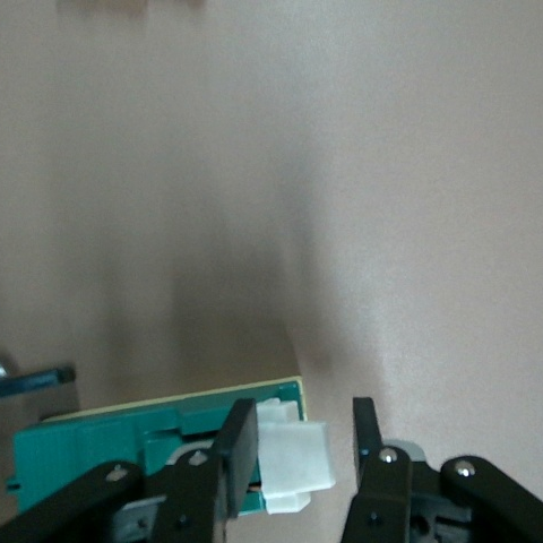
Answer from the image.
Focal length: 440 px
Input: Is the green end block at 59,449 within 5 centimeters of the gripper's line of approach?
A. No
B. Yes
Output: A. No
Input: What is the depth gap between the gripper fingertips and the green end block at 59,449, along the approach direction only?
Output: 0.5 inches
